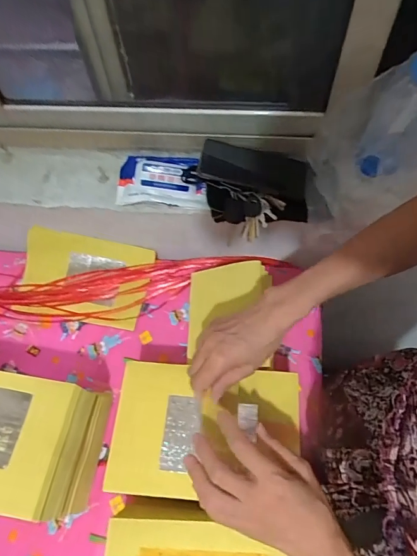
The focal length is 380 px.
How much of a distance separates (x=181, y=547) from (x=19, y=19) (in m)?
0.792

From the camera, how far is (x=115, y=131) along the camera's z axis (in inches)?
24.77

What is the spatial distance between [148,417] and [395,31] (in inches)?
21.88

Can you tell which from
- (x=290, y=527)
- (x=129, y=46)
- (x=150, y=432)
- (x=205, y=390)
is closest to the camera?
(x=290, y=527)

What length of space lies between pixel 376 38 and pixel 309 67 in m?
0.472

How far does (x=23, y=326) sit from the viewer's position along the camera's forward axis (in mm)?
685

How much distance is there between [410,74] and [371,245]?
198mm

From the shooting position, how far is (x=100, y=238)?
0.729 m

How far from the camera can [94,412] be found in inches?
21.34

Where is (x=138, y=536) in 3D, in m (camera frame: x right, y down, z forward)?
(-0.083, 0.303, 0.447)

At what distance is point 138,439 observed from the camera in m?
0.492

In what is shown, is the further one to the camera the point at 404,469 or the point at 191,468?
the point at 191,468

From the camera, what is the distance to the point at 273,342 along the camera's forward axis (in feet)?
1.345

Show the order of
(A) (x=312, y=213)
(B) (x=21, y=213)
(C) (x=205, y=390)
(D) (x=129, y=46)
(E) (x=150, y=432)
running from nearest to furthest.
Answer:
(C) (x=205, y=390)
(E) (x=150, y=432)
(A) (x=312, y=213)
(B) (x=21, y=213)
(D) (x=129, y=46)

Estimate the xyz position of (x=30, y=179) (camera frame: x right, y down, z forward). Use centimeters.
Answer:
(-31.6, -17.5, 67.5)

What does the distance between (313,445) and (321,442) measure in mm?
13

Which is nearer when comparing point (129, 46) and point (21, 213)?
point (21, 213)

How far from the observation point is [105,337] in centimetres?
67.1

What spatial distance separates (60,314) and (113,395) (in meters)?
0.181

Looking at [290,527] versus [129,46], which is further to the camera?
[129,46]

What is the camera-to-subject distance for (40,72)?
0.705m

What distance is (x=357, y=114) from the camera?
0.479 meters

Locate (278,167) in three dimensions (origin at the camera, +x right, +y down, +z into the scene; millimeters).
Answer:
(120, -190, 654)
